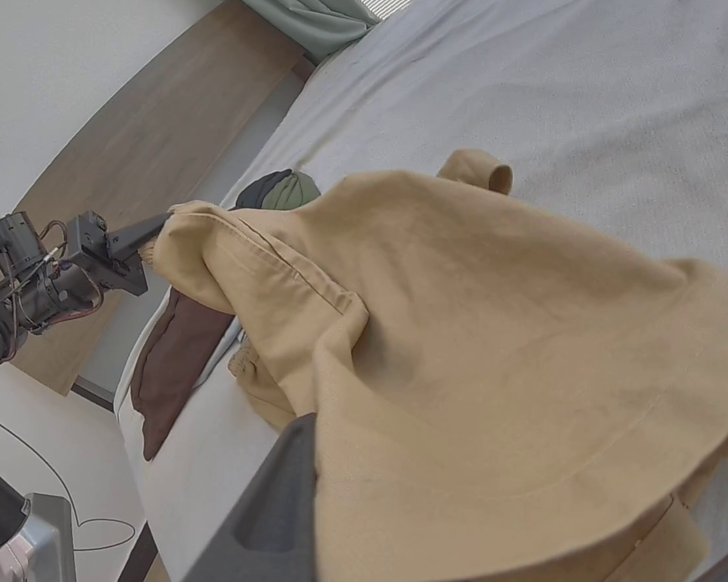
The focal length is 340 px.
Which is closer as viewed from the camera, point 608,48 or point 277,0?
point 608,48

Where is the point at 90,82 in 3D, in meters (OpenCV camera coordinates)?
(-0.848, -0.632, 0.726)

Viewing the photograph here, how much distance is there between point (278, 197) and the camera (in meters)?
0.518

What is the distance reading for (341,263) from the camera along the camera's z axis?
25.2cm

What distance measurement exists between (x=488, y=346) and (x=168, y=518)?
1.319 feet

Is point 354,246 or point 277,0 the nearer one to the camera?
point 354,246

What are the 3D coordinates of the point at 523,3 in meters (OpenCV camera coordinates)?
(0.256, -0.414, 0.379)

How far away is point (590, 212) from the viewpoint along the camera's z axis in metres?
0.195

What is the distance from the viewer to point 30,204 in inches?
24.57

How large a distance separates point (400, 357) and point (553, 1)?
1.620ft

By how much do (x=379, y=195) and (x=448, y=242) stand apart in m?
0.059

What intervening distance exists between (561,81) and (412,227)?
22.7 cm

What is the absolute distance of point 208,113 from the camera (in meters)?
0.950

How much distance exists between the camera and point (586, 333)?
154 mm

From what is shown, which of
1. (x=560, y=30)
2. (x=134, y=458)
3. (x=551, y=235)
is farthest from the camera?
(x=134, y=458)

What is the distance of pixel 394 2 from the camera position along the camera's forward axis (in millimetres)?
966

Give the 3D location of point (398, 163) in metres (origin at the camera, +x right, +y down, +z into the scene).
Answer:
(0.043, -0.151, 0.389)

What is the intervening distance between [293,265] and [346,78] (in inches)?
29.69

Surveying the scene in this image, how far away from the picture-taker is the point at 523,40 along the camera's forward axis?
333 mm

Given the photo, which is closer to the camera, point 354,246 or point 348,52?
point 354,246

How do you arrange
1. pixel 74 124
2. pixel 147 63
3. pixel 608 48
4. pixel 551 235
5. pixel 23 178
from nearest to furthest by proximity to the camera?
pixel 551 235 → pixel 608 48 → pixel 23 178 → pixel 74 124 → pixel 147 63

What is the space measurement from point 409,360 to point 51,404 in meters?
1.044

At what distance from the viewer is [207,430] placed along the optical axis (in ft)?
1.208
